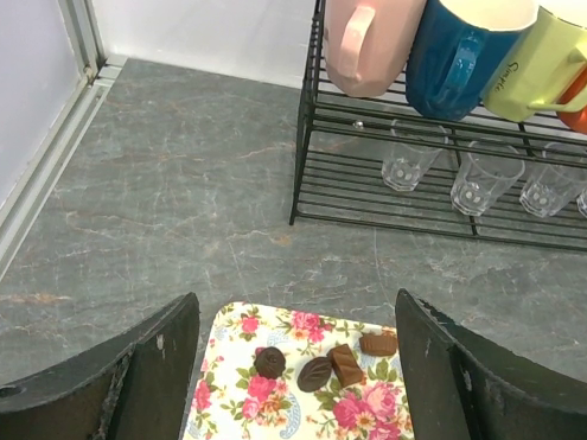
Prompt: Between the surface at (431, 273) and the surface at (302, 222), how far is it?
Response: 0.152 metres

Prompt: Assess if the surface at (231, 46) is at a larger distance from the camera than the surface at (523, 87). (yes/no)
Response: Yes

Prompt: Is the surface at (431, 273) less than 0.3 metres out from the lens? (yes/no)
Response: No

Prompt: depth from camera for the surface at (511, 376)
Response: 0.079 metres

